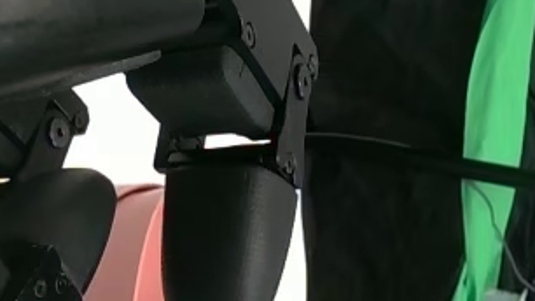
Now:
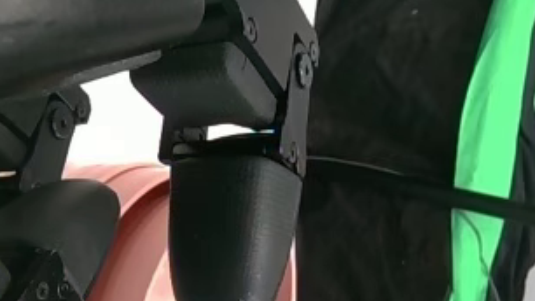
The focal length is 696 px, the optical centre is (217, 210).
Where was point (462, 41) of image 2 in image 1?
[466, 8]
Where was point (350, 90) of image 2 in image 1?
[355, 63]
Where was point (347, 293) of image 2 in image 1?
[360, 266]
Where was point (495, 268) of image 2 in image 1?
[509, 232]
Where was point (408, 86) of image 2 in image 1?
[413, 57]
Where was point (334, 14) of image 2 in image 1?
out of view
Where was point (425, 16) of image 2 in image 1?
out of view
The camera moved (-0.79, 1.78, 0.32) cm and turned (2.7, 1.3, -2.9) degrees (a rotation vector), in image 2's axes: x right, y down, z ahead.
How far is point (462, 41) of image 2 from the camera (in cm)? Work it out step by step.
In image 1: (466, 8)
Lens distortion: small
Corrected for the turn = (466, 8) rotated by (-2.7, -1.3, 2.9) degrees = (454, 57)
Shift in y = 57 - 41 = 16 px
Pixels from centre = 57 - 210 = -153 px
Depth = (focal length × move down - pixels from centre × move ahead) / shift = (696 × 1.78 - (-153) × 0.32) / 16 = (1238.88 - (-48.96)) / 16 = 1287.84 / 16 = 80.5 cm
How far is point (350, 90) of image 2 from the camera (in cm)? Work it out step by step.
In image 1: (355, 63)
Lens distortion: small
Corrected for the turn = (355, 63) rotated by (-2.7, -1.3, 2.9) degrees = (344, 104)
Shift in y = 104 - 90 = 14 px
Pixels from centre = 104 - 210 = -106 px
Depth = (focal length × move down - pixels from centre × move ahead) / shift = (696 × 1.78 - (-106) × 0.32) / 14 = (1238.88 - (-33.92)) / 14 = 1272.8 / 14 = 90.9 cm
